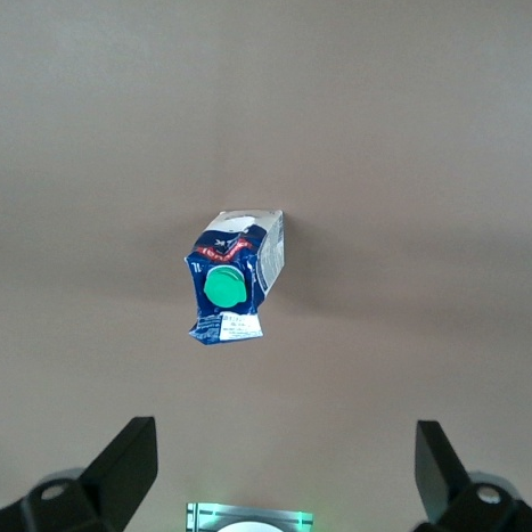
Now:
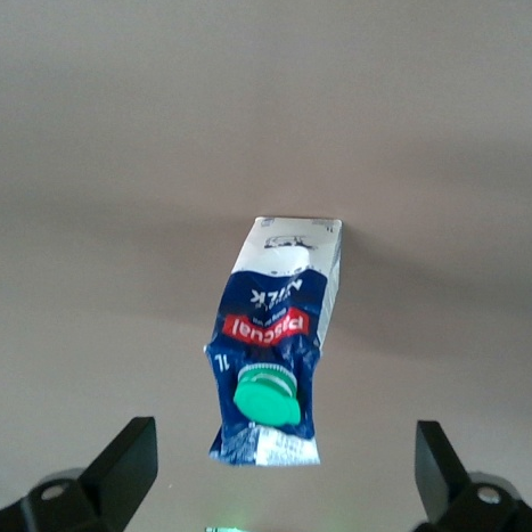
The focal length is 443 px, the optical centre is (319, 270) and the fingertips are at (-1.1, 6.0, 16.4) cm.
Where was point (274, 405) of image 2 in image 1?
[229, 287]
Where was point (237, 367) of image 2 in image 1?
[206, 270]
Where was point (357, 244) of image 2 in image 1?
[297, 229]
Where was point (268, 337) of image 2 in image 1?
[226, 258]
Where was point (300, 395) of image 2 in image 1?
[246, 283]
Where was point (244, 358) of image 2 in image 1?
[210, 263]
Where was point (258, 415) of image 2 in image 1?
[219, 300]
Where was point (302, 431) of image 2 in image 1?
[248, 309]
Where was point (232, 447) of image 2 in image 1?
[204, 327]
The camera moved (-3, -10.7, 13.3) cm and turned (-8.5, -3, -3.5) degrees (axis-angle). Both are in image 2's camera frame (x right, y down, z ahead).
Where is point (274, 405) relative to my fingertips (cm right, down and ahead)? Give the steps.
In image 1: (229, 287)
Lens distortion: small
With the camera's turn undone = (229, 287) rotated by (8.5, 3, 3.5) degrees = (254, 216)
Shift in y = 216 - 405 = -189 px
Pixels from centre = 216 - 270 = -54 px
Depth = (focal length * move down - pixels from centre * move ahead) / shift = (443 * (-10.7) - (-54) * 13.3) / (-189) = (-4740.1 - (-718.2)) / (-189) = -4021.9 / (-189) = 21.3 cm
Right of the camera = (x - centre x) * depth / focal length = (274 - 319) * 21.3 / 443 = -2.2 cm
Down from the camera = (y - centre y) * depth / focal length = (405 - 270) * 21.3 / 443 = 6.5 cm
Offset = (right, down, depth) - fingertips = (-2.2, 6.5, 21.3) - (-1.1, 6.0, 16.4) = (-1.1, 0.5, 4.9) cm
Between the fingers? no
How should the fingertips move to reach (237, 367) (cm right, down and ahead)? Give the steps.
In image 1: (206, 270)
Lens distortion: small
With the camera's turn undone = (206, 270) rotated by (8.5, 3, 3.5) degrees = (231, 198)
Shift in y = 198 - 367 = -169 px
Pixels from centre = 198 - 270 = -72 px
Depth = (focal length * move down - pixels from centre * move ahead) / shift = (443 * (-10.7) - (-72) * 13.3) / (-169) = (-4740.1 - (-957.6)) / (-169) = -3782.5 / (-169) = 22.4 cm
Right of the camera = (x - centre x) * depth / focal length = (237 - 319) * 22.4 / 443 = -4.1 cm
Down from the camera = (y - centre y) * depth / focal length = (367 - 270) * 22.4 / 443 = 4.9 cm
Offset = (right, down, depth) - fingertips = (-4.1, 4.9, 22.4) - (-1.1, 6.0, 16.4) = (-3.0, -1.1, 6.0) cm
Between the fingers? no
